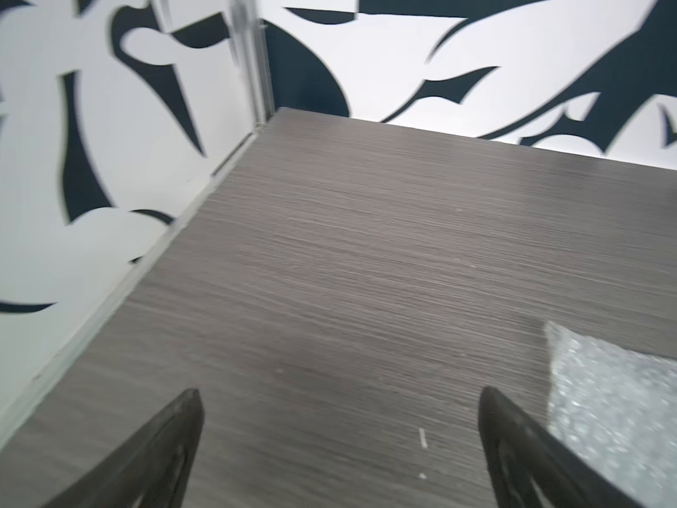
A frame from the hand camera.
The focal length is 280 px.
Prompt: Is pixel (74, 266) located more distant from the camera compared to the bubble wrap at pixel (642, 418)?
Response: yes

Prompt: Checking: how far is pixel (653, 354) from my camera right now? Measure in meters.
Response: 0.221 m

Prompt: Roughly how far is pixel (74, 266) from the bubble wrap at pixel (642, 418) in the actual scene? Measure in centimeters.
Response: 44.3 cm

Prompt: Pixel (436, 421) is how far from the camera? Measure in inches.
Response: 7.3 in

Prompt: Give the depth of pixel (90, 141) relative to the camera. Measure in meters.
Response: 0.245 m

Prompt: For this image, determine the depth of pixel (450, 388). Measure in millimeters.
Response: 197 mm

